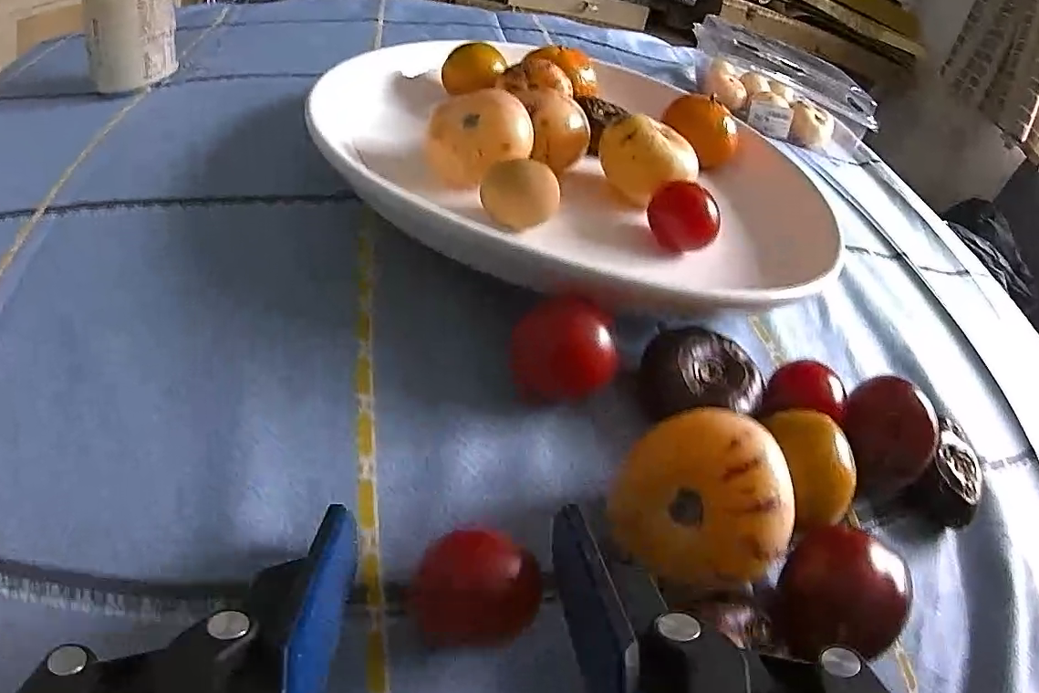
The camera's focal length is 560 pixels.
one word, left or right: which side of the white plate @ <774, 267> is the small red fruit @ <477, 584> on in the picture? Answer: left
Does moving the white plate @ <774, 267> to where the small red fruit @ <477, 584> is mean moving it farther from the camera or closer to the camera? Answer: closer
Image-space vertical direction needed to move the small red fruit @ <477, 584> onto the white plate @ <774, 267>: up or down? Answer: up
